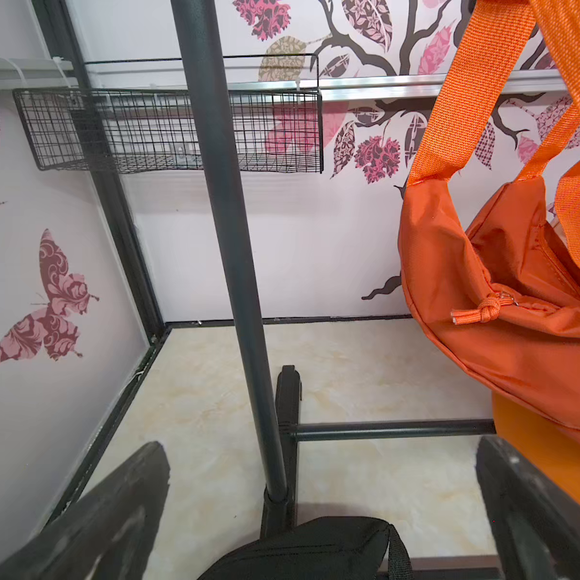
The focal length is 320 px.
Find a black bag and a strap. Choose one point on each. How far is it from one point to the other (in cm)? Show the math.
Black bag: pixel (331, 548), depth ≈ 31.0 cm
Strap: pixel (499, 29), depth ≈ 18.8 cm
Gap in the image plane ≈ 38.8 cm
Depth gap = 31.0 - 18.8 = 12.2 cm
Distance = √(gap in the image plane² + depth gap²) = √(38.8² + 12.2²) = 40.7 cm
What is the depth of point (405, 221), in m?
0.252
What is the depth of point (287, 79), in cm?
52.1
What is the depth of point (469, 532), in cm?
36.6
